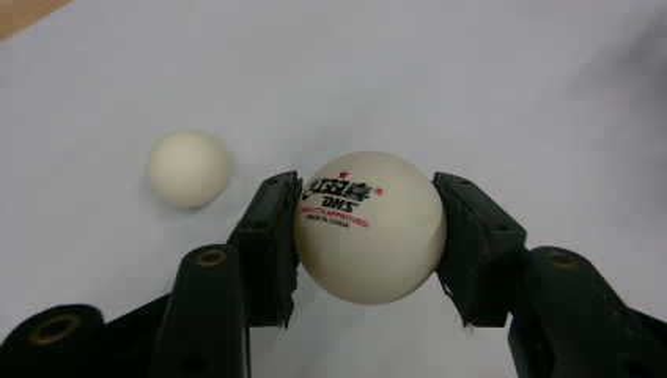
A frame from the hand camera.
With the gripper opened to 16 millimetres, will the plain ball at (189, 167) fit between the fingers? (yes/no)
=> no
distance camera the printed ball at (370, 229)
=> I'd say 70 millimetres.
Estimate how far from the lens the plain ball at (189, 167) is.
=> I'd estimate 164 millimetres.
